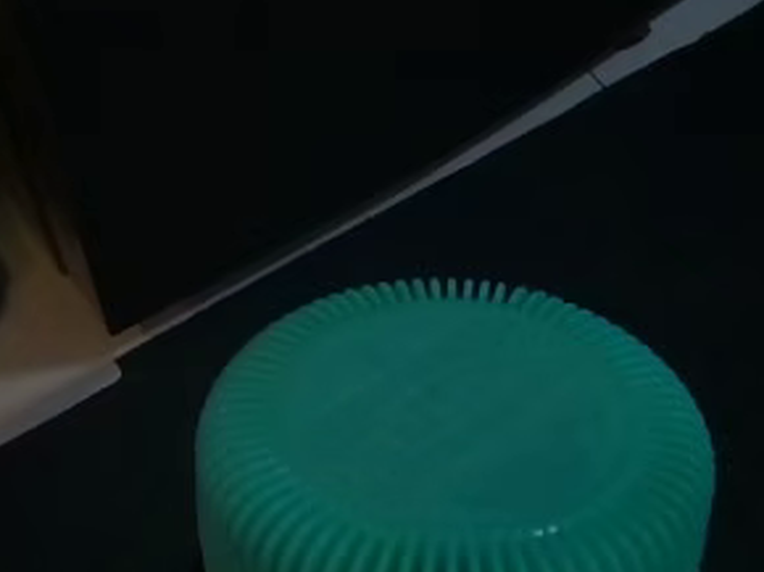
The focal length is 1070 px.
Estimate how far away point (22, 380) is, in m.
0.583
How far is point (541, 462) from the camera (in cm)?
6.5
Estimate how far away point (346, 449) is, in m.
0.067
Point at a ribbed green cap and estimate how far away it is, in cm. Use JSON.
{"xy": [449, 533], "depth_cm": 6.1}
